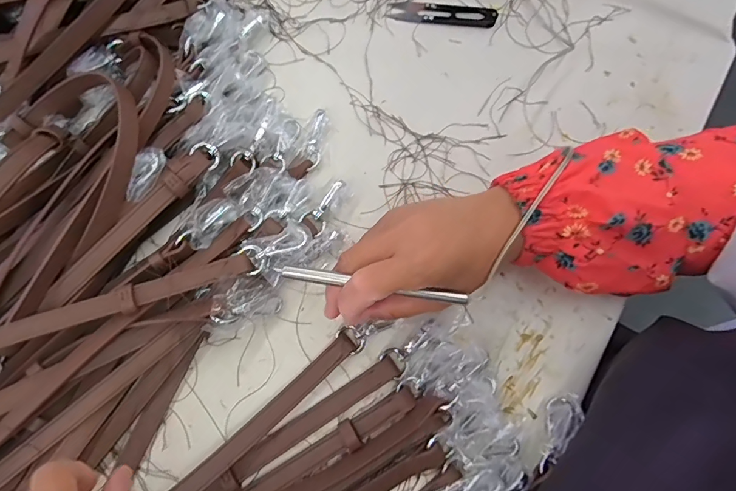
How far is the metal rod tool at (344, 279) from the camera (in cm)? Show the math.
Opposite edges: (276, 270), (469, 300)
Real span parallel to the image plane: about 12.8 cm
Apparent span = sqrt((469 - 276)^2 + (300 - 270)^2) = 195 px
Focal length: about 420 px
Distance from the camera = focal length * real span / apparent span = 420 * 12.8 / 195 = 27.6 cm
